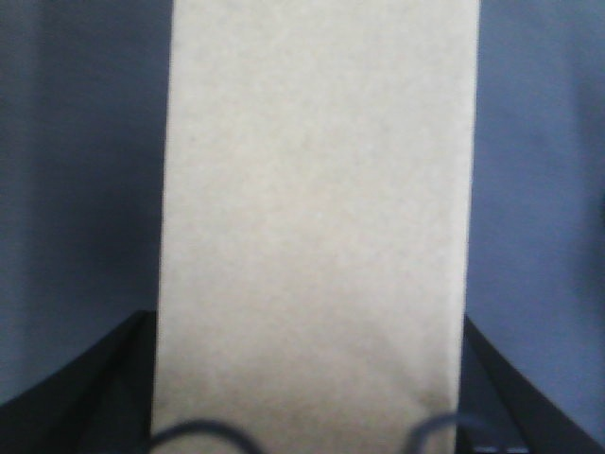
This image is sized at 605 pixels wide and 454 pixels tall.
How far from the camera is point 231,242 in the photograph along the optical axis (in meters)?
0.081

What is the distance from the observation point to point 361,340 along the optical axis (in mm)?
78

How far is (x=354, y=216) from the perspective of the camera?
80 mm

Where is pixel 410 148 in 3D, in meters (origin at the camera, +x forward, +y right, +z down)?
(0.081, 0.021, -0.010)

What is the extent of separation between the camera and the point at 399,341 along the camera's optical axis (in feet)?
0.258

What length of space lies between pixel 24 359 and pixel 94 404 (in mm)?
190

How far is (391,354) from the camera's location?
3.08 inches

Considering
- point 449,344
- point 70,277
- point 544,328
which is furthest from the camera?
point 544,328

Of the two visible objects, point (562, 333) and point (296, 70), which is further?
point (562, 333)

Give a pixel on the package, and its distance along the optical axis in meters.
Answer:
[318,218], 0.080 meters

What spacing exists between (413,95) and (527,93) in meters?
0.382

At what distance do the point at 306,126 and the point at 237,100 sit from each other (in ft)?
0.044

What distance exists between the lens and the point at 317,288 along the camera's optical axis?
0.261ft

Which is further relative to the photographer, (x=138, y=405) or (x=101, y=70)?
(x=101, y=70)

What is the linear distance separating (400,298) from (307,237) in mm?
19

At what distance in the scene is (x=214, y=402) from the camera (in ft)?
0.256

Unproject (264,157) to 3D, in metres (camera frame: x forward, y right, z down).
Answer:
(0.082, -0.005, -0.009)

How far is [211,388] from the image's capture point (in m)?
0.078
